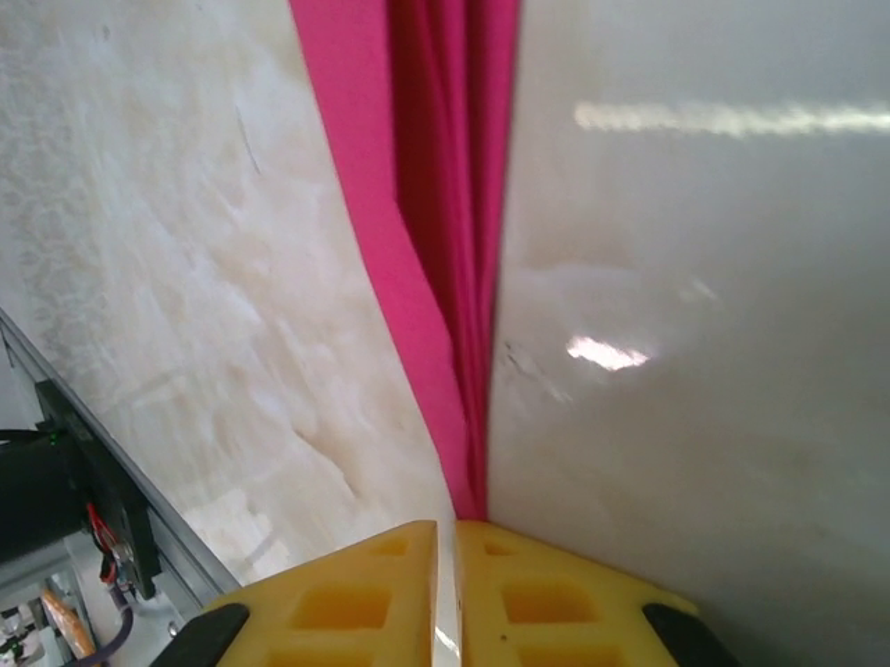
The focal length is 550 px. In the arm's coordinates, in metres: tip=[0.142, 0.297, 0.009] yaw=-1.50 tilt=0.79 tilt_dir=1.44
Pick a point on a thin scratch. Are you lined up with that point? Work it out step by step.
Thin scratch: pixel (242, 121)
Spot straight below the gripper: (449, 545)
Error right in the image ≈ -0.053 m
Error up in the image ≈ 0.070 m
Image right, in the arm's axes = (cos(yaw), sin(yaw)) = (cos(-1.50), sin(-1.50)) = (0.071, -0.997)
Image up, in the arm's axes = (-sin(yaw), cos(yaw)) = (0.997, 0.071)
Move = error right · image right + error up · image up = -0.053 · (0.071, -0.997) + 0.070 · (0.997, 0.071) = (0.066, 0.058) m
Goal = tip + move = (0.142, 0.297) + (0.066, 0.058) = (0.208, 0.355) m
Distance to move = √(0.066² + 0.058²) = 0.088 m
Lined up (within 0.02 m)? 0.088 ≥ 0.02, so no
